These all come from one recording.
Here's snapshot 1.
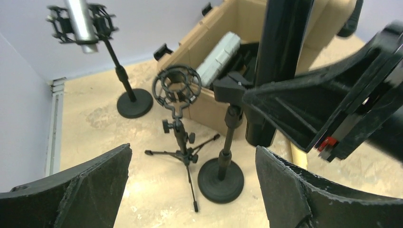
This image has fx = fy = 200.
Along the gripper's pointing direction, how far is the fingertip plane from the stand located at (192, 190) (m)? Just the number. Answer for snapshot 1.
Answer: 0.101
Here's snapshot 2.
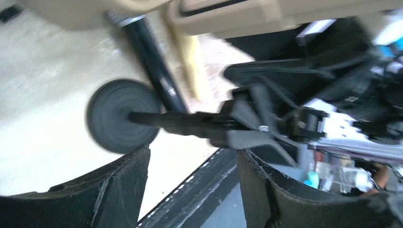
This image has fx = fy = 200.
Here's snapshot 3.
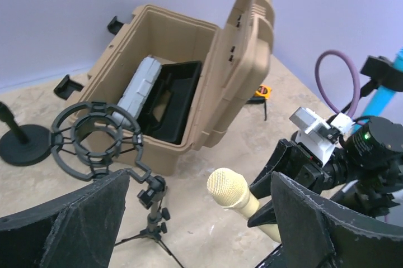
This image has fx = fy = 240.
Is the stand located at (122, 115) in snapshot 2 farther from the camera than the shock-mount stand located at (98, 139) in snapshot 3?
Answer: Nope.
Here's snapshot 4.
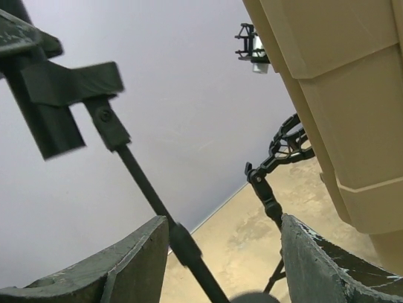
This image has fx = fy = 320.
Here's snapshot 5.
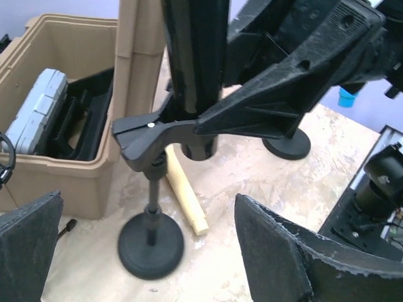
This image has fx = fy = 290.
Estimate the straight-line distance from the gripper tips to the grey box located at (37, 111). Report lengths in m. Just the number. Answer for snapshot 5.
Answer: 0.396
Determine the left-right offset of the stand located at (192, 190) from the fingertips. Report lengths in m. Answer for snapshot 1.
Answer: left 0.019
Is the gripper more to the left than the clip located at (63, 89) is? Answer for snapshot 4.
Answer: Nope.
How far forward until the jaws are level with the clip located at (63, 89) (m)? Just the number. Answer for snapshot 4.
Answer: 0.141
